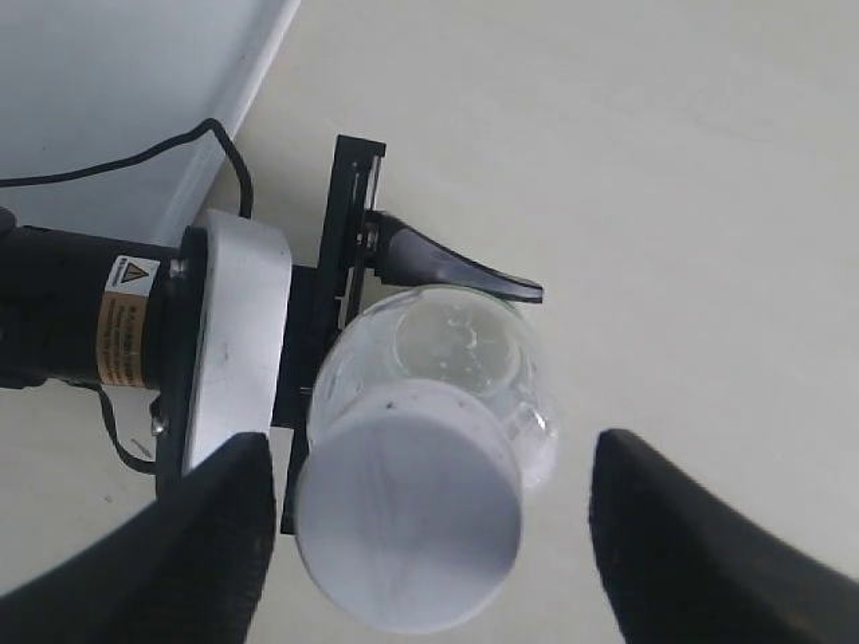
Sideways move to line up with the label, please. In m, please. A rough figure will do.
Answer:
Left by 0.11 m.
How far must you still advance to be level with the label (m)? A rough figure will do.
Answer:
Around 0.12 m.
